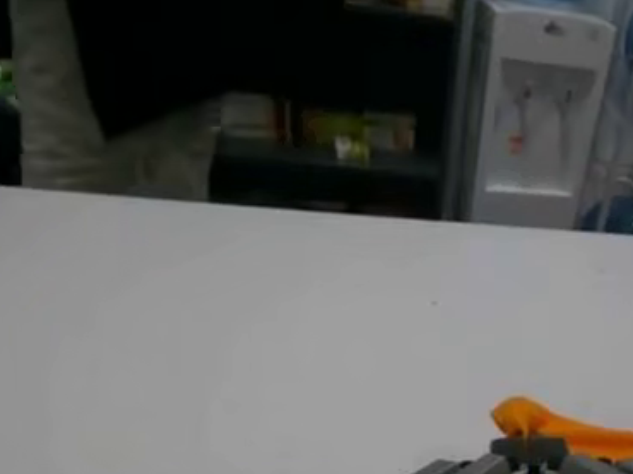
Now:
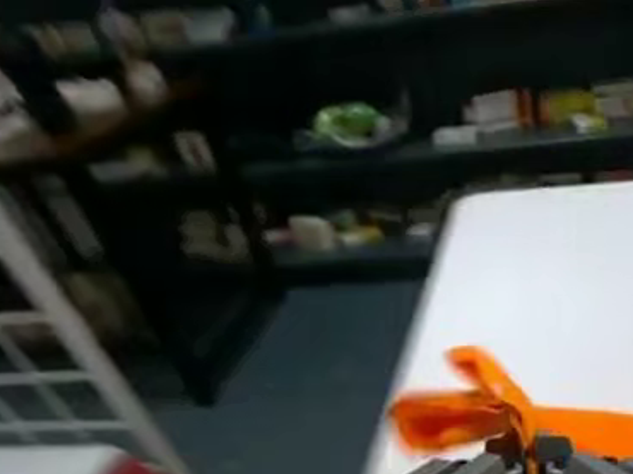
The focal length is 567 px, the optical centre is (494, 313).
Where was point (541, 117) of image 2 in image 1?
[301, 132]
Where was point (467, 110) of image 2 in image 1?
[213, 108]
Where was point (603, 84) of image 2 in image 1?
[375, 112]
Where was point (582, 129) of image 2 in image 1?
[341, 153]
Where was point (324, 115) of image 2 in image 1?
out of view
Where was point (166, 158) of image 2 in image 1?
out of view
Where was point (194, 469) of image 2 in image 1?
out of view
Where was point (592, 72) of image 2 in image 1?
[366, 97]
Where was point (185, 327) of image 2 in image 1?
out of view
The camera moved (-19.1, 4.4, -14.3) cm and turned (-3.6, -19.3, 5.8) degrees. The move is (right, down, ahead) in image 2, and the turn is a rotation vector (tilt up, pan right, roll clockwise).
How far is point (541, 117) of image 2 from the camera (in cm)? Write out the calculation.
Same point in image 1: (301, 132)
Lens distortion: small
Corrected for the turn = (301, 132) rotated by (3.6, 19.3, -5.8) degrees = (479, 114)
Parallax in x = 479 - 541 = -62 px
Pixels from centre = 479 - 494 = -15 px
Depth = (focal length * move right - pixels from centre * move ahead) / parallax = (567 * (-19.1) - (-15) * (-14.3)) / (-62) = (-10829.7 - 214.5) / (-62) = -11044.2 / (-62) = 178.1 cm
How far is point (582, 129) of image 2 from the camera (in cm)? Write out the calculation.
Same point in image 1: (341, 153)
Lens distortion: small
Corrected for the turn = (341, 153) rotated by (3.6, 19.3, -5.8) degrees = (518, 127)
Parallax in x = 518 - 582 = -64 px
Pixels from centre = 518 - 494 = 24 px
Depth = (focal length * move right - pixels from centre * move ahead) / parallax = (567 * (-19.1) - 24 * (-14.3)) / (-64) = (-10829.7 - (-343.2)) / (-64) = -10486.5 / (-64) = 163.9 cm
